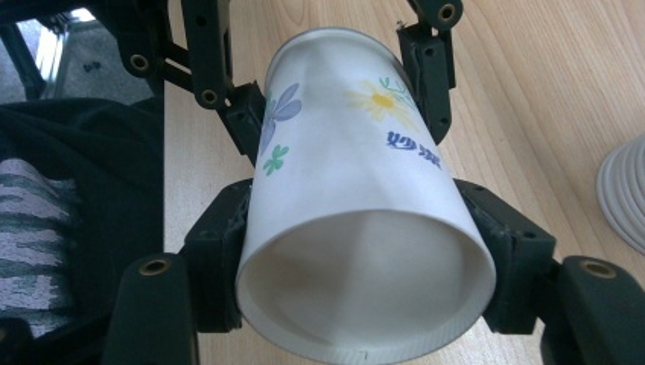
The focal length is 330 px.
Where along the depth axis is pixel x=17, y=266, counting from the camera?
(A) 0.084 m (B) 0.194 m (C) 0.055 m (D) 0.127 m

(B)

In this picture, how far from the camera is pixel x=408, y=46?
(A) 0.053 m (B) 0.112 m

(B)

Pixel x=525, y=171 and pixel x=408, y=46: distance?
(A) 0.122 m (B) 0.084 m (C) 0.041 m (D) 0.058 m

(A)

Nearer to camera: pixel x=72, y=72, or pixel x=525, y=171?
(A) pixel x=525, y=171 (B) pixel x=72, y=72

(A)

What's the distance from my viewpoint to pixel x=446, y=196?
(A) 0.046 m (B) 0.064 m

(B)

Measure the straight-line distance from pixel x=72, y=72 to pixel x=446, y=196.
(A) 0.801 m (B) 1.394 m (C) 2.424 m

(B)

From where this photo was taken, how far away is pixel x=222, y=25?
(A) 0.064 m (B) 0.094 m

(B)

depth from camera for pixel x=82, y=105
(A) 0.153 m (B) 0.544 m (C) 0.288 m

(C)

